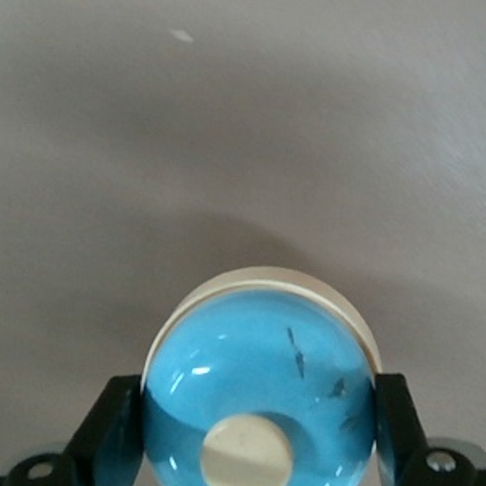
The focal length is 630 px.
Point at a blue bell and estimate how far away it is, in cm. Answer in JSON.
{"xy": [257, 418], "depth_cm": 13.1}
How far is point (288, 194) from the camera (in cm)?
22.7
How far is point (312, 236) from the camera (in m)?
0.228
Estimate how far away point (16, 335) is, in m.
0.237
